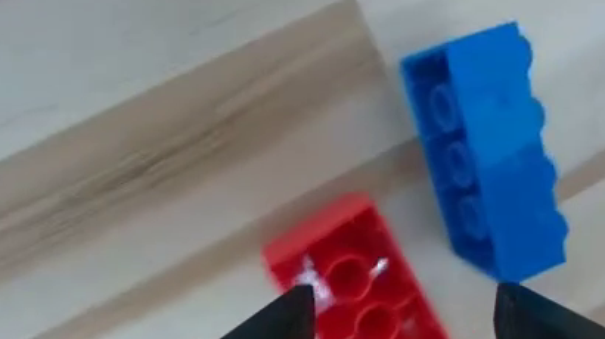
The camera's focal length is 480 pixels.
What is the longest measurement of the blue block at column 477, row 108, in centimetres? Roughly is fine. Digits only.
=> 6
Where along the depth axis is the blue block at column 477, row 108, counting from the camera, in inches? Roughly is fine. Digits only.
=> 4
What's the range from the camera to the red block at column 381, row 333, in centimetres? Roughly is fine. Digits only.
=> 13
